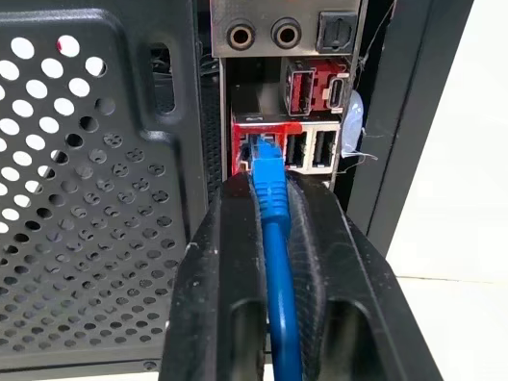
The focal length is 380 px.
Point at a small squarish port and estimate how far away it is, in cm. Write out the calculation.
Position in the image: (324, 138)
Endpoints: (321, 166), (326, 131)
Size in the image = sqrt((326 - 321)^2 + (166 - 131)^2) = 35 px
True size: about 1.1 cm
Depth = focal length * true size / size in the image = 380 * 1.1 / 35 = 11.9 cm
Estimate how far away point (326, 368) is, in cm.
6.2
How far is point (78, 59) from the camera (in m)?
0.098
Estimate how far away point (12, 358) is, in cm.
16.7
